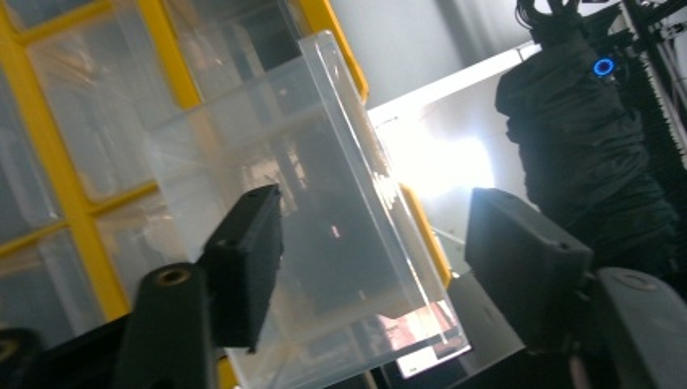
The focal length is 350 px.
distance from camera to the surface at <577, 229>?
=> 143.7 cm from the camera.
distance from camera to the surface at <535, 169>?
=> 151.4 cm from the camera.
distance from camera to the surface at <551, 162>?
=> 144.5 cm from the camera.
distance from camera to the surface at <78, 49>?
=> 22.9 cm from the camera.
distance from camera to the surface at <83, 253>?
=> 21.8 cm from the camera.
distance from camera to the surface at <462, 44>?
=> 192.3 cm from the camera.
